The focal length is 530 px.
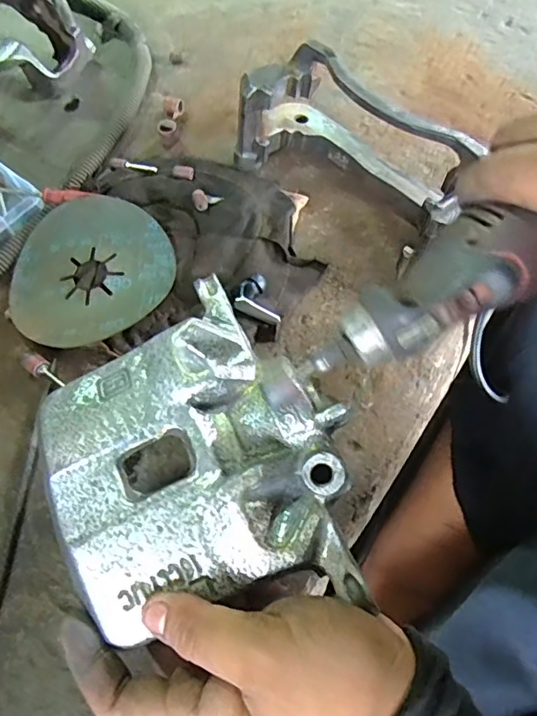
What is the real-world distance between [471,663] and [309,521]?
0.502 ft

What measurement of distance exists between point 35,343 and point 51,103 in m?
0.23

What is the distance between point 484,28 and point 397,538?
43.7cm

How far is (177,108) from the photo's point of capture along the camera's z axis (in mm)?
422

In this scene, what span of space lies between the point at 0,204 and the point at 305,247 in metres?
0.22

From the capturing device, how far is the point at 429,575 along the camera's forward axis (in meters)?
0.41

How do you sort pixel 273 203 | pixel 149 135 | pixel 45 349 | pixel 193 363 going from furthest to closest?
pixel 149 135 → pixel 273 203 → pixel 45 349 → pixel 193 363

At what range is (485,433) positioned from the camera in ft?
1.29

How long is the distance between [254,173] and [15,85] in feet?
0.75

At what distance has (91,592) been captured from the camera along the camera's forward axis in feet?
0.71

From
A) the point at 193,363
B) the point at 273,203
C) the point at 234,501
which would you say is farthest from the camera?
the point at 273,203

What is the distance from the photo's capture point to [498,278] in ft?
0.66

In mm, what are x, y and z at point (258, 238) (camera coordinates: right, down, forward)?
(-7, -80, 354)

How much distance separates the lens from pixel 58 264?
1.167 ft

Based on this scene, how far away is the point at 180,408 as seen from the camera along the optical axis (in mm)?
231

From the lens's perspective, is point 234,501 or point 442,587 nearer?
point 234,501

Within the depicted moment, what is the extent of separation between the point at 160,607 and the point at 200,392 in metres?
0.09

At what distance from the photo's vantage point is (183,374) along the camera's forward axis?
23.4cm

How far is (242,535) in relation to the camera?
8.28 inches

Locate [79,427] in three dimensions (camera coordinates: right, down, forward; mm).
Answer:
(-86, 31, 239)

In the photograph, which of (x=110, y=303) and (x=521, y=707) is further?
(x=110, y=303)

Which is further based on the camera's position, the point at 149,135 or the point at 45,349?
the point at 149,135

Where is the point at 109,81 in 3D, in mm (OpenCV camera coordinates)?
(-136, -235, 450)
